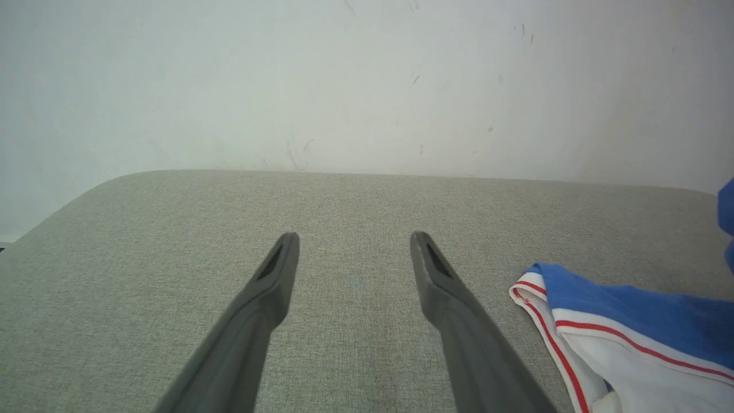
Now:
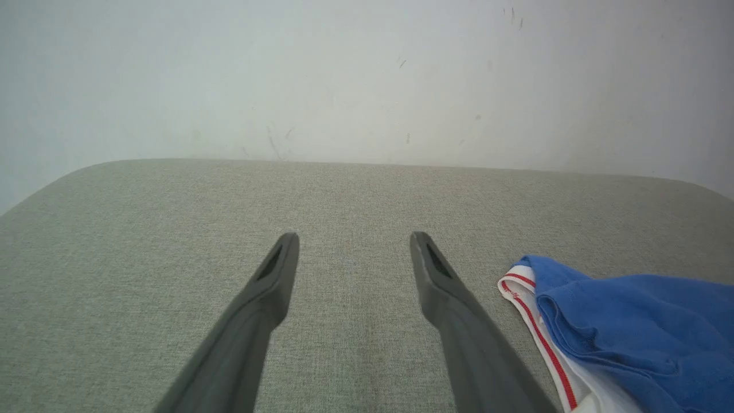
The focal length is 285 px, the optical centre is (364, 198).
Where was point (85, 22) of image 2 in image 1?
[120, 42]
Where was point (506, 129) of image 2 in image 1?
[518, 141]
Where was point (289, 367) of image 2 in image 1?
[314, 363]
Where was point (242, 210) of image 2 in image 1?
[266, 218]
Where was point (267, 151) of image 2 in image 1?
[286, 162]
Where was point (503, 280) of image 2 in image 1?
[515, 287]
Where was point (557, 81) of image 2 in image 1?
[568, 93]
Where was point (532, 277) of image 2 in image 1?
[542, 284]
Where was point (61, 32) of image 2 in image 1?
[97, 52]
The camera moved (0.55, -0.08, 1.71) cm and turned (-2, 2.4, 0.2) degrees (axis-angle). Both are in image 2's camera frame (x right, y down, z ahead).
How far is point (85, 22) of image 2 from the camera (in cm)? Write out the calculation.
Match in image 1: (120, 42)
Lens distortion: too large to triangulate
Depth ≈ 43.2 cm
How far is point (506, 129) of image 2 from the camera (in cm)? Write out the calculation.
Match in image 1: (518, 141)
Lens distortion: small
Corrected for the turn = (518, 141) rotated by (2, -2.4, -0.2) degrees = (504, 131)
Disparity in x = 504 − 506 = -2 px, too small to triangulate
Depth ≈ 54.9 cm
